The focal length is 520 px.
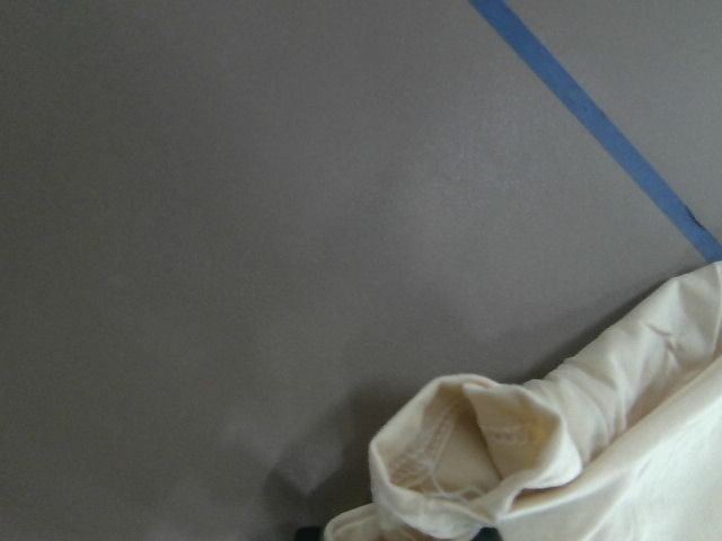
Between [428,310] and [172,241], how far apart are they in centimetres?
7.9

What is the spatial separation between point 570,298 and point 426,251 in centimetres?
6.1

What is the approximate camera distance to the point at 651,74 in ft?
0.66

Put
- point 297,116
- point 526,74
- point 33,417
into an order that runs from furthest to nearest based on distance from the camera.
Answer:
point 526,74 > point 297,116 > point 33,417

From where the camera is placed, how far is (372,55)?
0.16 m

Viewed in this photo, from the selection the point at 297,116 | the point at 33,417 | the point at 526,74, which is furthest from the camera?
the point at 526,74

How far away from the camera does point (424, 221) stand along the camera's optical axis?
0.543ft

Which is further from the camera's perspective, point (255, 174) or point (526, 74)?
point (526, 74)

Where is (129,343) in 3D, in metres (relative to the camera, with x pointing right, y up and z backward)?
(-0.060, -0.018, -0.135)

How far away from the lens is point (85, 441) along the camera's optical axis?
132 mm

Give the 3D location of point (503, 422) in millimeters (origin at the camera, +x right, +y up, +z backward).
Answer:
(42, -44, -154)

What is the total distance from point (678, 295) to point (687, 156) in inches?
2.22

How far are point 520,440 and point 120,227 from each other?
0.12 meters

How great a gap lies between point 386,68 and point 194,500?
0.450ft

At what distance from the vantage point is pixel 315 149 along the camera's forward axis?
15.4 cm

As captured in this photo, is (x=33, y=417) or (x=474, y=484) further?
(x=474, y=484)

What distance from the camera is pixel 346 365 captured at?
6.24 inches

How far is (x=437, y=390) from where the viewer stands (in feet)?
0.50

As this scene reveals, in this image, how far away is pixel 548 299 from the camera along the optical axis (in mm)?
184

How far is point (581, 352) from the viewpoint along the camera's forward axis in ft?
0.63

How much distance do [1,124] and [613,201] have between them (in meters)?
0.19

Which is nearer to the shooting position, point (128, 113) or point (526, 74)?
point (128, 113)

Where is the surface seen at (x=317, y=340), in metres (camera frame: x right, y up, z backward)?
(-0.013, -0.020, -0.155)
